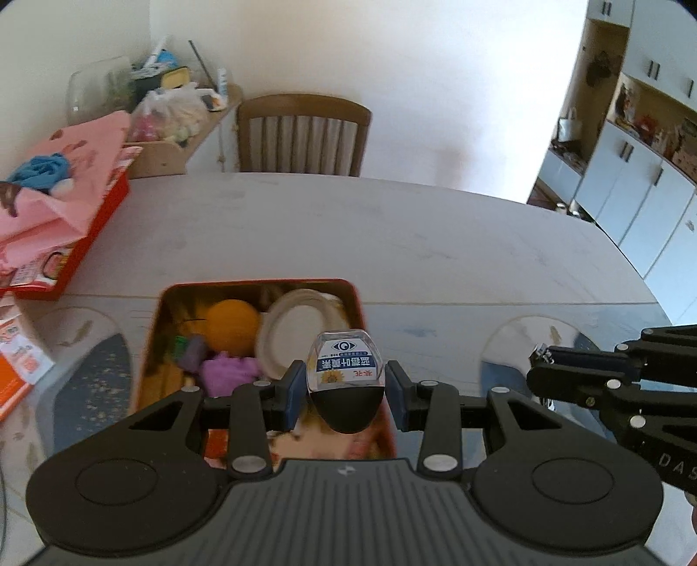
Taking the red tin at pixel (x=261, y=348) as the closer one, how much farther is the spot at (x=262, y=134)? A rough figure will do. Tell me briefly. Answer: Roughly 751 millimeters.
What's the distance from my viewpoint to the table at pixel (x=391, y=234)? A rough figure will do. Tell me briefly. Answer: About 467 millimeters from the camera.
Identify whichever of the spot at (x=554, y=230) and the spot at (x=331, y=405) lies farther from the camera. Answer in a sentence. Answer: It would be the spot at (x=554, y=230).
